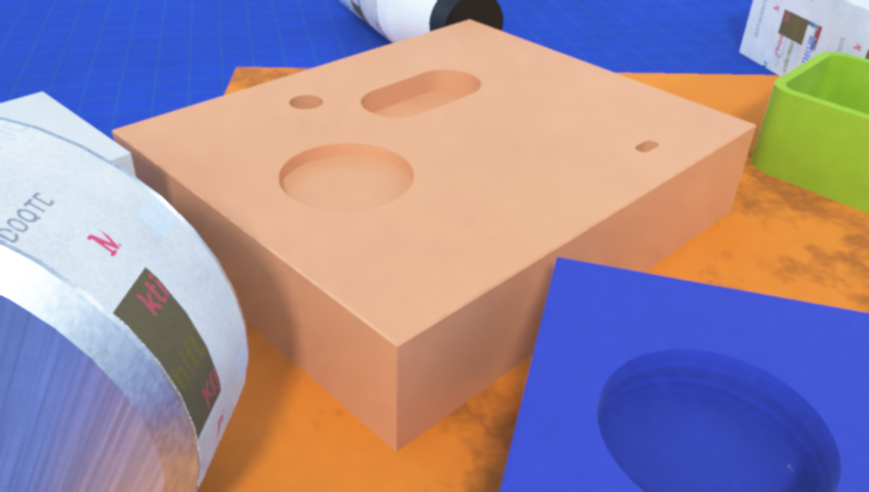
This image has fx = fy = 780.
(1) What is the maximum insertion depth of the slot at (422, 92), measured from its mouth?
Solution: Roughly 0.8 cm.
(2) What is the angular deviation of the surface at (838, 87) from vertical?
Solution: Roughly 0 degrees.
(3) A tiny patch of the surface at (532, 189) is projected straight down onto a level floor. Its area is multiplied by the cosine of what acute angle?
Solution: Roughly 0 degrees.
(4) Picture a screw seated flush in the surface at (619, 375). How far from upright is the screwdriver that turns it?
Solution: Roughly 90 degrees.
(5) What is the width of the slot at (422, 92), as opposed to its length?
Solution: Roughly 2.3 cm.
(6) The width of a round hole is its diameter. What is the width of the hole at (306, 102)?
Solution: Roughly 1.1 cm.
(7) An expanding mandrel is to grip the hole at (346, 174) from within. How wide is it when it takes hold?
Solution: Roughly 3.7 cm.
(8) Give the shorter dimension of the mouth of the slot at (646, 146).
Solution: Roughly 0.5 cm.
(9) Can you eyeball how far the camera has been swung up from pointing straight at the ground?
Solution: Roughly 55 degrees.
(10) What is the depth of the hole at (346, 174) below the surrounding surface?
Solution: Roughly 0.4 cm.
